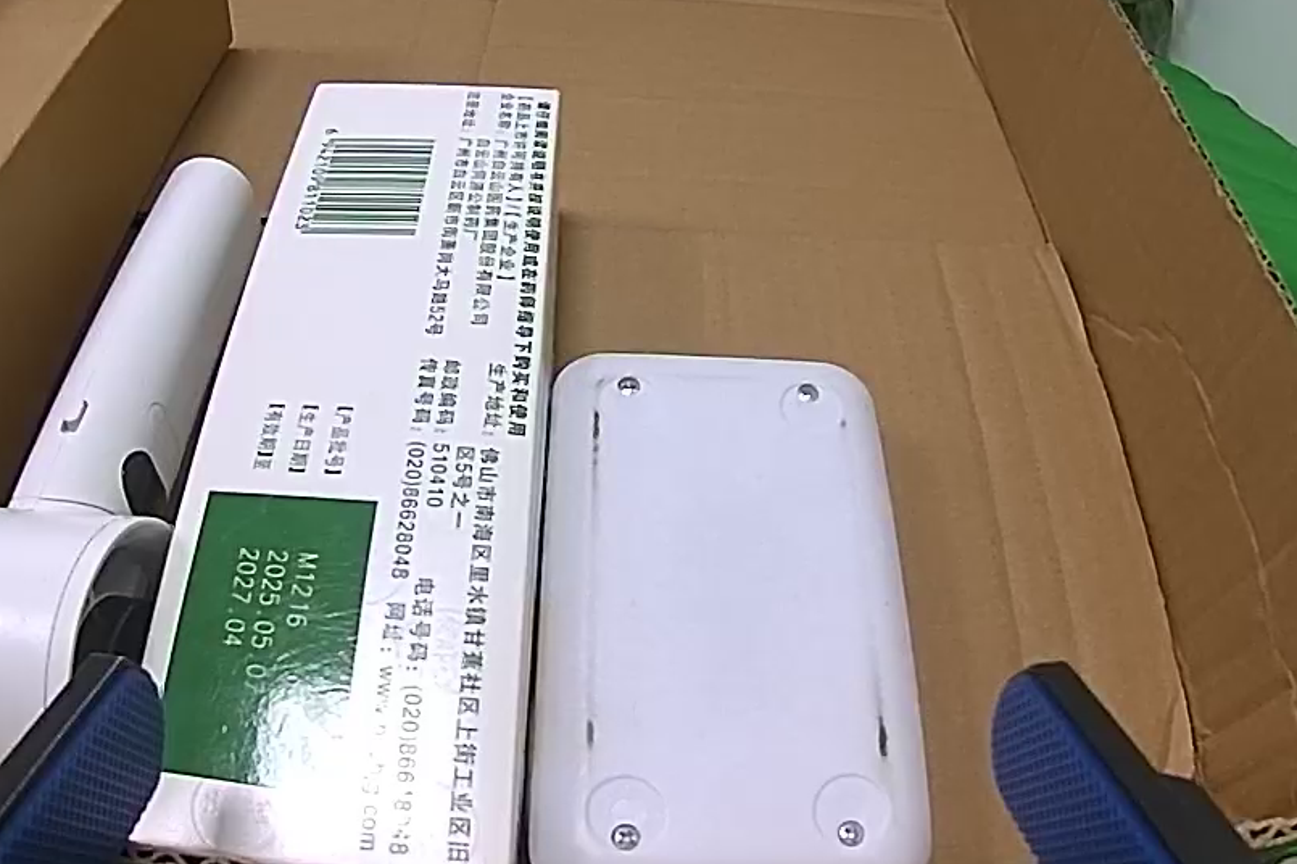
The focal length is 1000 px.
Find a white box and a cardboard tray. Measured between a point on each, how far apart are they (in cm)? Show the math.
White box: at (337, 650), depth ≈ 14.3 cm
Cardboard tray: at (866, 126), depth ≈ 28.0 cm
Gap across the image ≈ 16.8 cm
Depth gap = 28.0 − 14.3 = 13.7 cm
Straight-line distance = √(gap across the image² + depth gap²) = √(16.8² + 13.7²) = 21.7 cm
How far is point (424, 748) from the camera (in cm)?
13.4
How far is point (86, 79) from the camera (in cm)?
21.3
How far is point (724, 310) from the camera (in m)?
0.232
